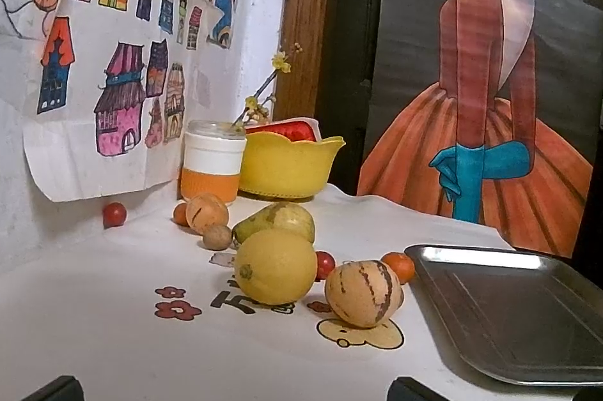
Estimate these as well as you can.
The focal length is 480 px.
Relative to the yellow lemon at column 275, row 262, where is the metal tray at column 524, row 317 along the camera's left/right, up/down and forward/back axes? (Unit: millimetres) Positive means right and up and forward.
(+220, -46, +35)
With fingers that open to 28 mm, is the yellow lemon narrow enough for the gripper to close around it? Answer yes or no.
No.
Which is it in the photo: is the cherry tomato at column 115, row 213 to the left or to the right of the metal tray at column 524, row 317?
left
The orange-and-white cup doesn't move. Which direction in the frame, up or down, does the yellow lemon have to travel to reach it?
up
